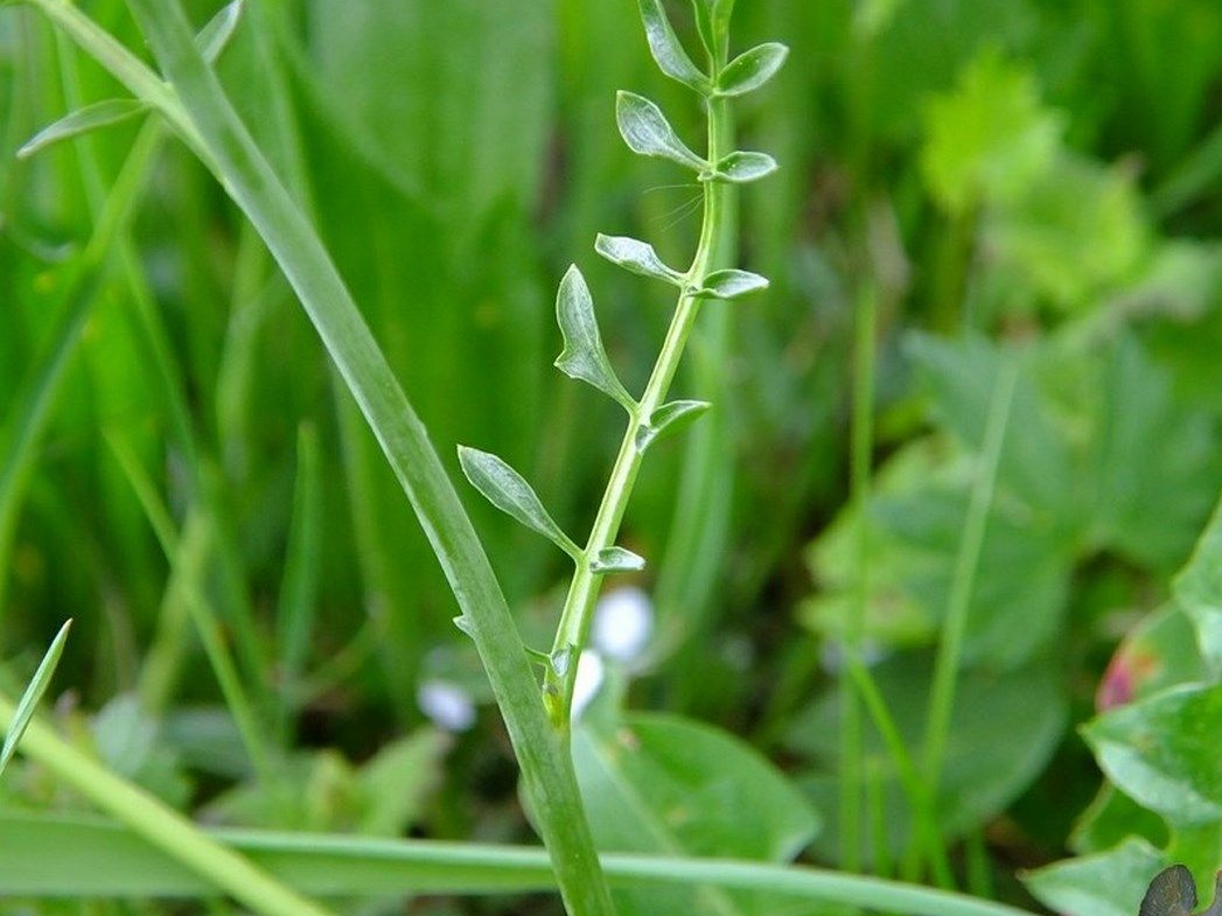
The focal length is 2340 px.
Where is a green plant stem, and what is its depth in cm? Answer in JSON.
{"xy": [642, 418], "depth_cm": 13.4}
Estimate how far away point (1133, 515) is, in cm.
21.2
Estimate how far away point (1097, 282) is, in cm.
25.1
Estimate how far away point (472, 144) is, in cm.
23.0
